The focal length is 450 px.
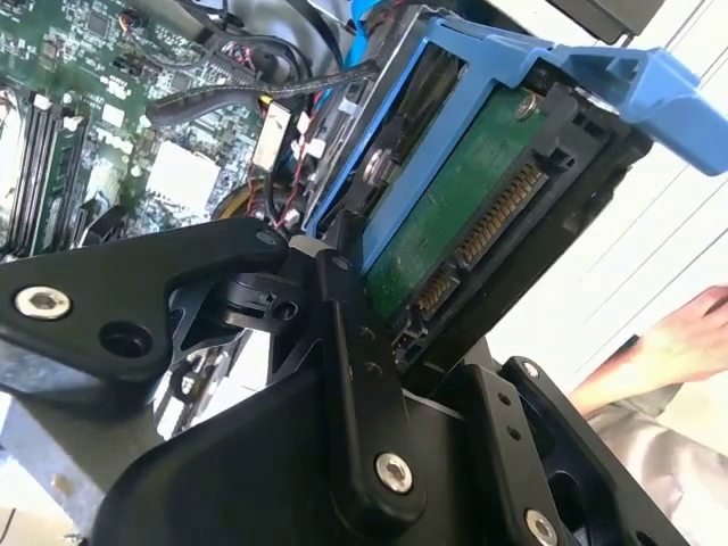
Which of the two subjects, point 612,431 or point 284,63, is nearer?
point 284,63

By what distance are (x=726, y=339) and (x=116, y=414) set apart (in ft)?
2.075

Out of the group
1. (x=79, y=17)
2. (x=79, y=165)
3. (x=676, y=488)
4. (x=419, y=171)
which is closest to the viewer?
(x=419, y=171)

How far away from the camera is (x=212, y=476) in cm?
6.0

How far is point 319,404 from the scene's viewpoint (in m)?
0.079

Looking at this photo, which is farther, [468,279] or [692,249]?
[692,249]

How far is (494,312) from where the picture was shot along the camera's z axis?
0.338 feet

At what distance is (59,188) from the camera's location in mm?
335

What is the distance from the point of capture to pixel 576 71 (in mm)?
88

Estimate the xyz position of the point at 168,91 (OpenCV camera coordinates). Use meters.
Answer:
(-0.136, -0.126, 0.314)

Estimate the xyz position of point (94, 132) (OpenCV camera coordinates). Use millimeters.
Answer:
(-197, -102, 328)

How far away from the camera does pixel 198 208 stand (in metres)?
0.355

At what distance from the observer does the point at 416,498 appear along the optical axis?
0.209 feet

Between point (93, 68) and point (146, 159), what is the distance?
0.220 ft

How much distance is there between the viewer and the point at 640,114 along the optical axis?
7.3 cm

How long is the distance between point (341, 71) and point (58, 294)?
173 millimetres

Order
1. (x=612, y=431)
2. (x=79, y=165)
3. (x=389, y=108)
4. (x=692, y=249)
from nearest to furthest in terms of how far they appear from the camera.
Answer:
1. (x=389, y=108)
2. (x=79, y=165)
3. (x=692, y=249)
4. (x=612, y=431)

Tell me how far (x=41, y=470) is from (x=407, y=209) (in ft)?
0.315

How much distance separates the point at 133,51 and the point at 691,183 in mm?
434

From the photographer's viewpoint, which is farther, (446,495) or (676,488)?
(676,488)

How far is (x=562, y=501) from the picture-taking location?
98mm

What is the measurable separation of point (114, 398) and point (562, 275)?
1.345 feet

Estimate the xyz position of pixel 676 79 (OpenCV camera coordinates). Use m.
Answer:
(0.049, -0.030, 0.070)
